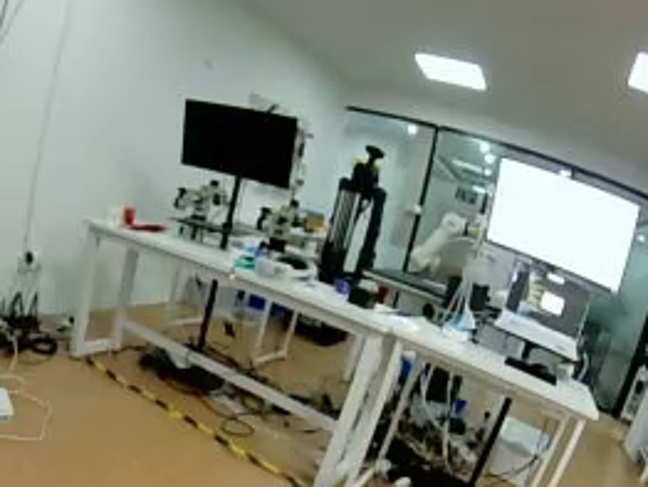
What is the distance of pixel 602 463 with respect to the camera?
3.280 m

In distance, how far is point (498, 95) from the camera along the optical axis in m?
4.871

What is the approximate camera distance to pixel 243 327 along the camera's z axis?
3.726 metres

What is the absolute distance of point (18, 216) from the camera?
257.6 cm

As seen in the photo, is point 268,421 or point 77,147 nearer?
point 268,421

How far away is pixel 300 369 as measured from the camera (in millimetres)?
3377

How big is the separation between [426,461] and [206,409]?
112.3 centimetres

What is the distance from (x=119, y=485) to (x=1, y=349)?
1230 mm

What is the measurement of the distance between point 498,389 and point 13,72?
2.726m

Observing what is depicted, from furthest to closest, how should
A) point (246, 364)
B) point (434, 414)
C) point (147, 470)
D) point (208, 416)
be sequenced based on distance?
point (246, 364), point (434, 414), point (208, 416), point (147, 470)

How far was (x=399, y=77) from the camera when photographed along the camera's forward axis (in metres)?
5.338

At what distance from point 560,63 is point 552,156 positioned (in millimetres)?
1797

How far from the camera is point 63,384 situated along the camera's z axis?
211.7 cm

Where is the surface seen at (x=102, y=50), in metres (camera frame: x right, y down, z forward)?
(-1.274, -1.266, 2.913)

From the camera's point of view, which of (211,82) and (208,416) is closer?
(208,416)

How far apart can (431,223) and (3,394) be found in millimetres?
4873

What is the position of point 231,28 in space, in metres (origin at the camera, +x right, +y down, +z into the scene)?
(-0.637, -1.776, 3.988)

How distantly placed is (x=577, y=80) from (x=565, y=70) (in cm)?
17.1

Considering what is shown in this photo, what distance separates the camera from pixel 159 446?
6.178 feet

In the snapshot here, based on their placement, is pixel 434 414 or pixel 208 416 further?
pixel 434 414

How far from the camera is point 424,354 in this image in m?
1.727

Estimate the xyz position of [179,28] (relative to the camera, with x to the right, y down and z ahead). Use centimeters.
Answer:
(-92.7, -159.4, 347.3)

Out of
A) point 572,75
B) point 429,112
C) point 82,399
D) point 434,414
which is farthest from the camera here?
point 429,112
